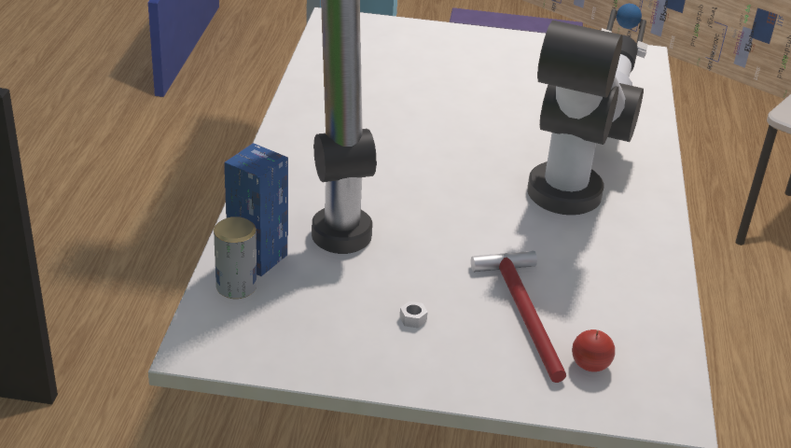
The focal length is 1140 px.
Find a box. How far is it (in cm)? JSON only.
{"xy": [260, 200], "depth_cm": 180.9}
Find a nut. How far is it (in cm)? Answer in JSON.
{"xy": [413, 315], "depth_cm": 181.0}
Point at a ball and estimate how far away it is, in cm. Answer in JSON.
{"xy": [629, 16], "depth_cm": 239.0}
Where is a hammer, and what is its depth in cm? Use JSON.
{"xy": [523, 302], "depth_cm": 184.5}
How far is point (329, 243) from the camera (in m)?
1.948
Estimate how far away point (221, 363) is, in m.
1.724
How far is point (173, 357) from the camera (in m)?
1.728
